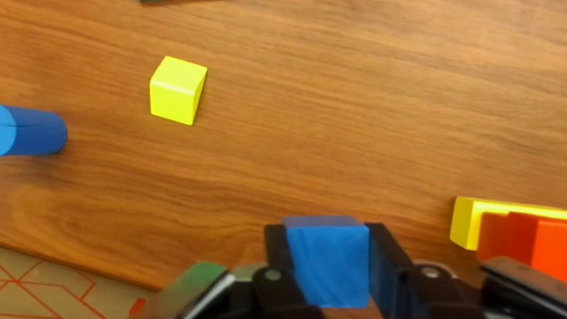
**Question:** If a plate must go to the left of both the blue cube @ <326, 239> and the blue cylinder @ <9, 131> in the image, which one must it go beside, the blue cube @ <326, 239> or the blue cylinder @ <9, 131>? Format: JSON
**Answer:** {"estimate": "the blue cylinder"}

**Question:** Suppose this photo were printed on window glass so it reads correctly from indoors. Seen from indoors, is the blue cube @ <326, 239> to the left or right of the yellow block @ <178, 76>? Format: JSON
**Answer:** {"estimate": "right"}

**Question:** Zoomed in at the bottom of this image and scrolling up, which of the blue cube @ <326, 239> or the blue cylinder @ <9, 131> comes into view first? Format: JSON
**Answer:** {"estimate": "the blue cube"}

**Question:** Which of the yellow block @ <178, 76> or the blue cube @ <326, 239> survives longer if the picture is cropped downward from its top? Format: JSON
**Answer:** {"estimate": "the blue cube"}

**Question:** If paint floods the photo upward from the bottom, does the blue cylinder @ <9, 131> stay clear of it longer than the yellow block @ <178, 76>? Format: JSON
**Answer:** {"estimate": "no"}

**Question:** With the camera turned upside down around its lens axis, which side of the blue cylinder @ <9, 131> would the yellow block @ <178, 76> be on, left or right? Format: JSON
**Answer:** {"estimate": "left"}

